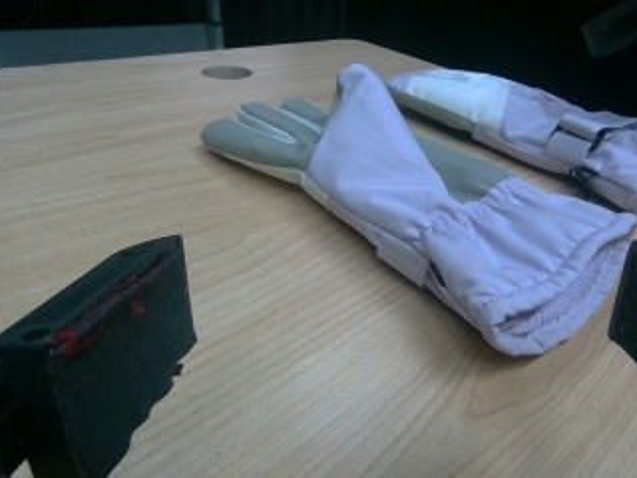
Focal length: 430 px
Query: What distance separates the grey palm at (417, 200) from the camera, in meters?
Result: 0.203 meters
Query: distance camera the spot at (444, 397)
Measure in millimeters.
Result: 149 millimeters
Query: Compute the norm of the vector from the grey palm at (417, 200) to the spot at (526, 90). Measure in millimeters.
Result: 198 millimeters
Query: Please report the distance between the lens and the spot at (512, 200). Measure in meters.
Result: 0.203 meters
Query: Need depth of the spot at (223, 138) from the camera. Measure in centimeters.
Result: 27.7 centimeters
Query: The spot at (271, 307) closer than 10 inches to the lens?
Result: yep
